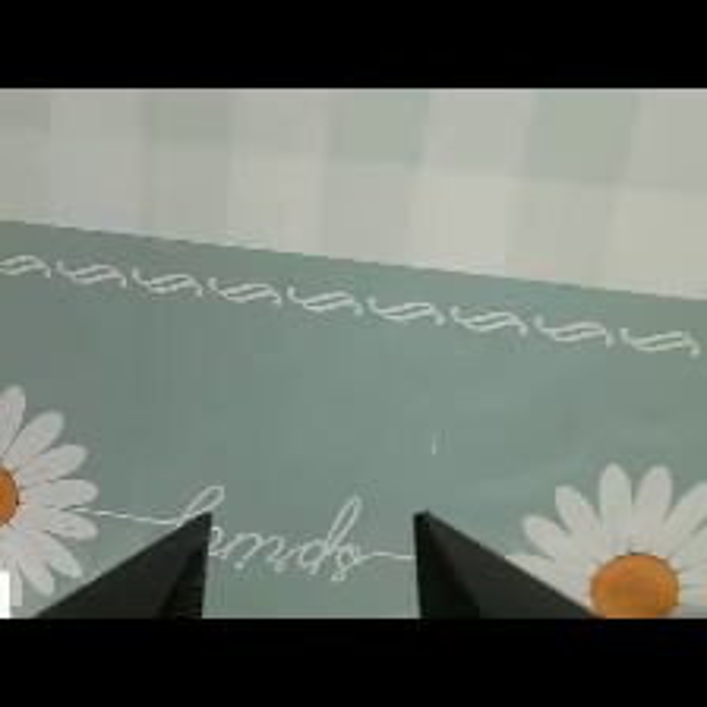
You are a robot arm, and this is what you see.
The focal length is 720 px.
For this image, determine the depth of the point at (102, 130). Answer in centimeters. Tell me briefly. The range from the camera to the point at (102, 130) is 30.9 centimeters.
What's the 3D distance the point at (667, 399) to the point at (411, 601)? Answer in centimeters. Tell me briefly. The 3D distance between the point at (667, 399) and the point at (411, 601) comes to 14.7 centimeters.
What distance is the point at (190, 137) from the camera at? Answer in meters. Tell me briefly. Looking through the camera, the point at (190, 137) is about 0.305 meters away.
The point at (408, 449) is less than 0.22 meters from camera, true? No.
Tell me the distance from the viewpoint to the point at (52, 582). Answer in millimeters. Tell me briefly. From the lens, the point at (52, 582) is about 370 millimeters away.
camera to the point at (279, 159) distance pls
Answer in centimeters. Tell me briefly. From where the picture was taken, the point at (279, 159) is about 30.4 centimeters away.
